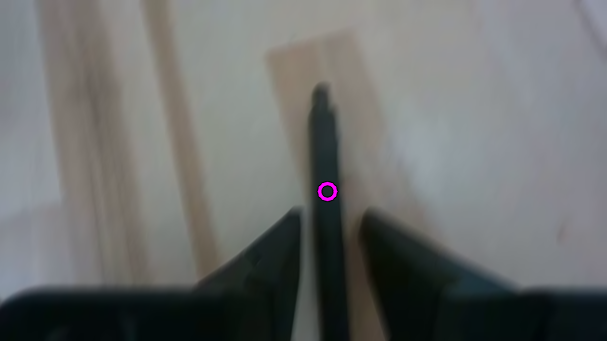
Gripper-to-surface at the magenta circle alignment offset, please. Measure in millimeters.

left: 3 millimeters, up: 17 millimeters

